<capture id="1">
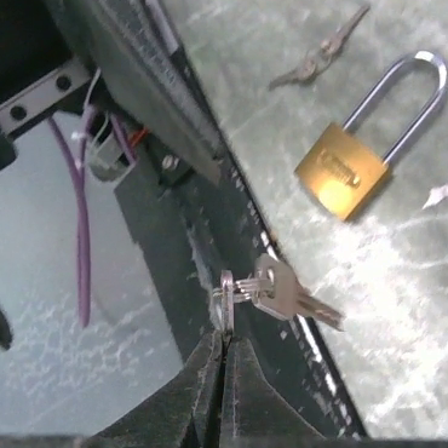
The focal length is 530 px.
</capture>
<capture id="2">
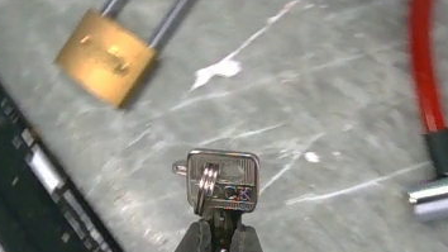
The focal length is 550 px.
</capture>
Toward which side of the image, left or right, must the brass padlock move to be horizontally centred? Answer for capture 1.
left

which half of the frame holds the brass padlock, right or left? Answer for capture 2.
left

